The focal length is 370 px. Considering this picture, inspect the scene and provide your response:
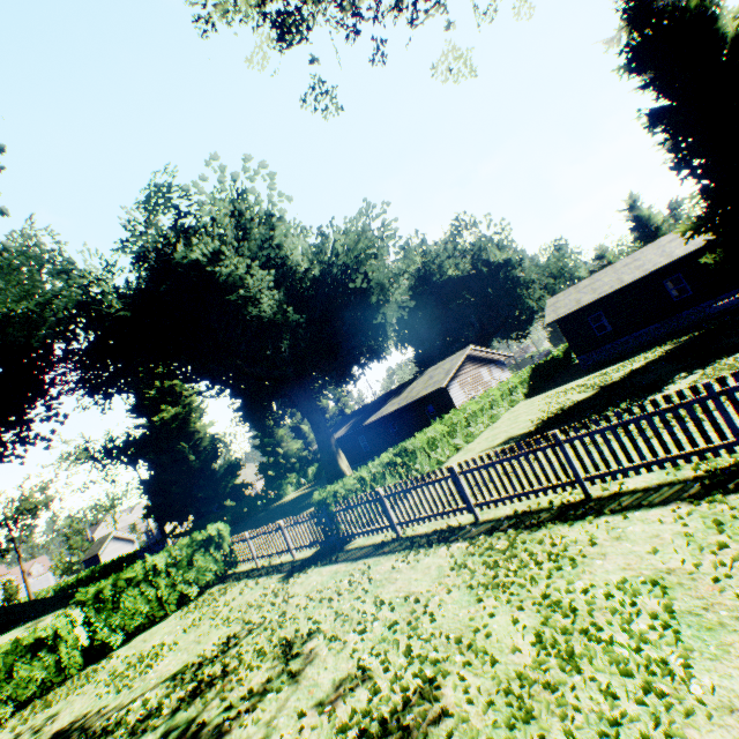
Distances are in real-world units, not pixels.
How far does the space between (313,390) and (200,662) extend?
29.7 meters

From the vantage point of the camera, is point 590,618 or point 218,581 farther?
point 218,581

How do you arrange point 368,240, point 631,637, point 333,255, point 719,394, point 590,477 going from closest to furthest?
point 631,637 < point 719,394 < point 590,477 < point 368,240 < point 333,255

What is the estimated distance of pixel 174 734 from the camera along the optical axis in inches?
228

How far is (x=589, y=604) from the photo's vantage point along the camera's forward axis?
4.43 m

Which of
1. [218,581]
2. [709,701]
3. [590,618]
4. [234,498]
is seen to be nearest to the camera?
[709,701]

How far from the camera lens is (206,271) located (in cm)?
2278

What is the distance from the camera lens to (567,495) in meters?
7.75

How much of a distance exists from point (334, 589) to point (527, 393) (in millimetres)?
24510

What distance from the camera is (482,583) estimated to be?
19.3ft

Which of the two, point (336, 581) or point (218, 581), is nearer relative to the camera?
point (336, 581)

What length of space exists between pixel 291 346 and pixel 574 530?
65.4 feet

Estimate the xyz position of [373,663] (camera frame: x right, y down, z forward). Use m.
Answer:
(0.06, 4.11, 5.17)

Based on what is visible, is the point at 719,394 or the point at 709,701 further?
the point at 719,394

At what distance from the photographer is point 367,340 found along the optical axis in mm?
29812

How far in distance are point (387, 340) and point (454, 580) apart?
80.5 feet

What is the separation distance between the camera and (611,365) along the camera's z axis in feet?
80.3

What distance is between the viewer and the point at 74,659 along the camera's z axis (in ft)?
37.3

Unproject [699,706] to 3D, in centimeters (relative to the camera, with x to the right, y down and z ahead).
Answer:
(256, 262, 287)

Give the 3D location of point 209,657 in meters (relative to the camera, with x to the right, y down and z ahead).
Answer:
(-3.50, 6.31, 8.09)

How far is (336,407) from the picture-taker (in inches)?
2239

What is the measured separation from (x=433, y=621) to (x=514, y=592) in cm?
128

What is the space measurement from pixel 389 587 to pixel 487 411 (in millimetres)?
16640
